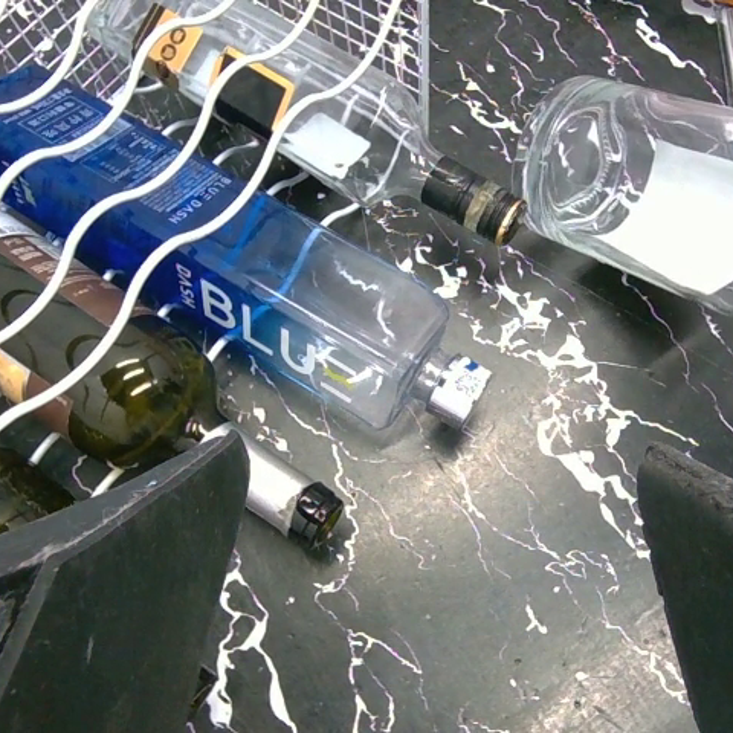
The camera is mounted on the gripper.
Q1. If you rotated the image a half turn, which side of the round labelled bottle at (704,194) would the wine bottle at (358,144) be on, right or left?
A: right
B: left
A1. A

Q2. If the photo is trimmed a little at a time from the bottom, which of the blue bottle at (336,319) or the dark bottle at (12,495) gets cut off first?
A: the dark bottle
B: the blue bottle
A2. A

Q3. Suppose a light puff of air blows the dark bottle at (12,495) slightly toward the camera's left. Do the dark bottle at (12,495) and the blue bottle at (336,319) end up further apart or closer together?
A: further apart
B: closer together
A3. A

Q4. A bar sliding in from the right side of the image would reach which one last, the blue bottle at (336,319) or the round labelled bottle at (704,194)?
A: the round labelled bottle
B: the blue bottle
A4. B

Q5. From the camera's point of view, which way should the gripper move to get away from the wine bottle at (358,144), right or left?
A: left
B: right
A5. B

